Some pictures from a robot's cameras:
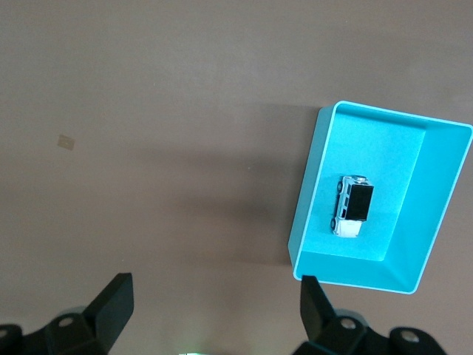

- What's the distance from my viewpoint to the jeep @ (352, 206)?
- 21.2 inches
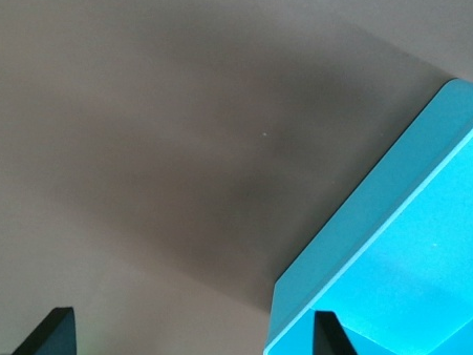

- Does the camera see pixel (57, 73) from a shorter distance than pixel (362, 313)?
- Yes
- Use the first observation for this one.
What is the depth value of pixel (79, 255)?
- 23.8 inches
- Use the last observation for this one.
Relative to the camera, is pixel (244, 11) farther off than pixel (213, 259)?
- No
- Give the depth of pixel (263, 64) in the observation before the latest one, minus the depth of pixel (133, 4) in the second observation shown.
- 6.2 inches
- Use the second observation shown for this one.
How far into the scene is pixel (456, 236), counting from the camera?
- 17.4 inches
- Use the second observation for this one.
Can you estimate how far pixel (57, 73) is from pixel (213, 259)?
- 10.6 inches
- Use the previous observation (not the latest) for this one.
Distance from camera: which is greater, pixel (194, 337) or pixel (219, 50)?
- Pixel (194, 337)
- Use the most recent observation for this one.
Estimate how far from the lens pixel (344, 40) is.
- 14.4 inches
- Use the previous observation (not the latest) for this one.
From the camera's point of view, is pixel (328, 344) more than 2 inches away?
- Yes
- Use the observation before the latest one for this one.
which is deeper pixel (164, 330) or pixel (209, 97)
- Pixel (164, 330)
